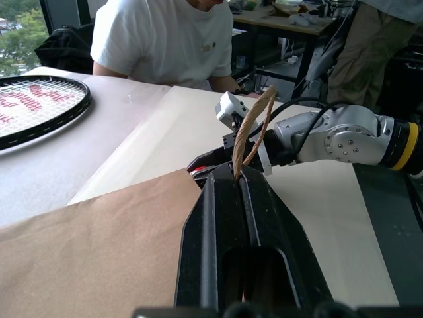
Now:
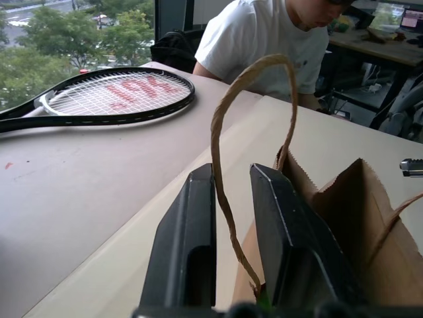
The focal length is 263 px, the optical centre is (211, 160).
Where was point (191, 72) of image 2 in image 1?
[90, 73]
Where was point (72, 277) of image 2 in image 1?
out of view
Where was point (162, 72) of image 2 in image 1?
[50, 78]
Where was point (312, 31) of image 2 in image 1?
[214, 10]
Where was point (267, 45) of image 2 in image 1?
[168, 31]
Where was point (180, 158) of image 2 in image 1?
[71, 180]
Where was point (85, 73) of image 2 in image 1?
out of view
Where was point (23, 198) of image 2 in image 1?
out of view
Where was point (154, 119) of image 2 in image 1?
[36, 138]
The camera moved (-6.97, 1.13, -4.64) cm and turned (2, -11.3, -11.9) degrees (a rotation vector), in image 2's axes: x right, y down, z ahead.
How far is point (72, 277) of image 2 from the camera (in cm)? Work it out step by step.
Same point in image 1: out of view, so can't triangulate
Depth by eye ≈ 25.4 cm
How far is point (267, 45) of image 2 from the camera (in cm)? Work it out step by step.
Same point in image 1: (168, 31)
Lens distortion: small
Without the rotation = (168, 31) rotated by (-2, 11.3, 11.9) degrees = (246, 42)
Disparity in x = 246 − 267 = -21 px
Pixels from centre = 246 − 211 = 35 px
Depth = (focal length × move right − pixels from centre × move ahead) / disparity = (263 × (-6.97) − 35 × (-4.64)) / (-21) = (-1833.11 − (-162.4)) / (-21) = -1670.71 / (-21) = 79.6 cm
